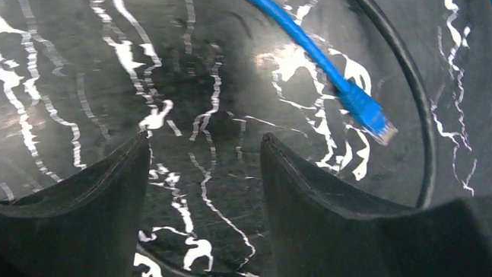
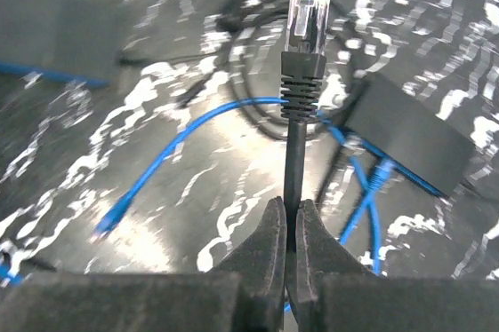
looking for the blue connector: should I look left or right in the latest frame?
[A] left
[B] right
A
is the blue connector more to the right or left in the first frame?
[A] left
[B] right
B
